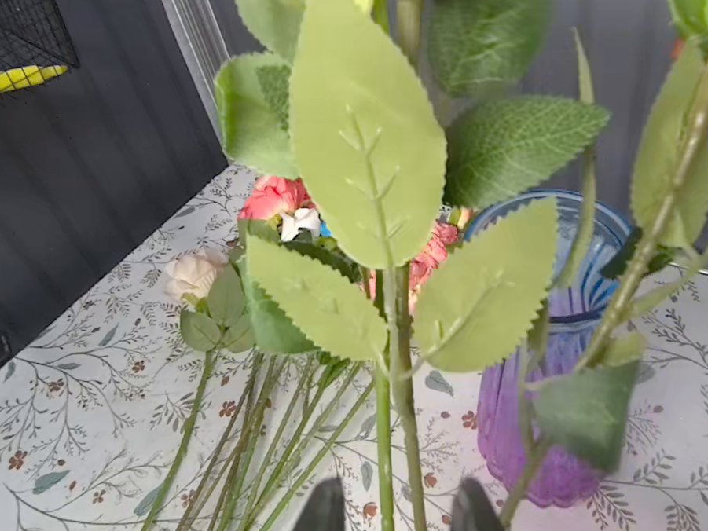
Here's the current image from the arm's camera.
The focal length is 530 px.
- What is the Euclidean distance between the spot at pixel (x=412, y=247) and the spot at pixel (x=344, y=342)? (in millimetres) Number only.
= 31
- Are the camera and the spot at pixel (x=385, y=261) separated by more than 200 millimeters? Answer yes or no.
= no
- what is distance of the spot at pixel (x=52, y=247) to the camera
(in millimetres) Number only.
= 719
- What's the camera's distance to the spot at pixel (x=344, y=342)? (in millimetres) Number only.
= 146
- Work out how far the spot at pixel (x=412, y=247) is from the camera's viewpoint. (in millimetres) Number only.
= 137
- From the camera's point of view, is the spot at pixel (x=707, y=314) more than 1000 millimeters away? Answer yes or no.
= no
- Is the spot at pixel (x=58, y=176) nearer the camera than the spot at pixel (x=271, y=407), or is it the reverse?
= spot at pixel (x=271, y=407)
